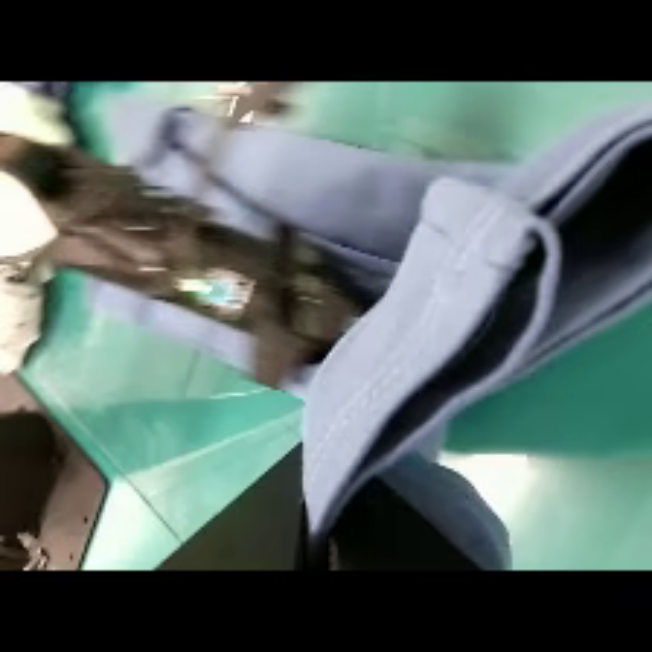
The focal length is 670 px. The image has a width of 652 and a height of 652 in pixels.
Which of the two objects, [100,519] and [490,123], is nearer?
[490,123]

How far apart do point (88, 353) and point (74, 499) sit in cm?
16.2

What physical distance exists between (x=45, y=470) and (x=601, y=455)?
1.963 feet

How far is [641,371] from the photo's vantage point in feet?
1.109

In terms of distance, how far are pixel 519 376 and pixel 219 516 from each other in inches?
11.65

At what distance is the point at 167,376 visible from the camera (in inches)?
24.08

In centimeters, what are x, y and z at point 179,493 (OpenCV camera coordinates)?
(-9.4, 11.9, 60.3)

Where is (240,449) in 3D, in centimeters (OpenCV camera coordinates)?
(-3.5, 7.2, 54.7)

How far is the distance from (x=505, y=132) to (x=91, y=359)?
47.2cm

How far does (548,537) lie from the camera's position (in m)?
0.375

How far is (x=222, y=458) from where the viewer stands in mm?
562

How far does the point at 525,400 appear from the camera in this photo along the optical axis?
37.8 centimetres

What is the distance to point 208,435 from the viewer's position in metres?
0.574

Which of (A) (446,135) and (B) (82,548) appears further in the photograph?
(B) (82,548)

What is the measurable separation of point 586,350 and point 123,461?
45.5cm

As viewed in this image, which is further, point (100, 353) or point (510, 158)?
point (100, 353)

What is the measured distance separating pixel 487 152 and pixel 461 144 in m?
0.020

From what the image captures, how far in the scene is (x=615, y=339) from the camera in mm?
346

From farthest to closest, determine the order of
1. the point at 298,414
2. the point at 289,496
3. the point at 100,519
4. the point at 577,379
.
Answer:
the point at 100,519
the point at 298,414
the point at 577,379
the point at 289,496

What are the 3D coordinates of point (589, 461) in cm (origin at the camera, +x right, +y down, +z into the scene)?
(16.3, 5.3, 35.7)

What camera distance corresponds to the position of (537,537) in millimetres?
379

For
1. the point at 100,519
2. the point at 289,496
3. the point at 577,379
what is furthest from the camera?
the point at 100,519

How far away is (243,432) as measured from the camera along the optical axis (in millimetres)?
544
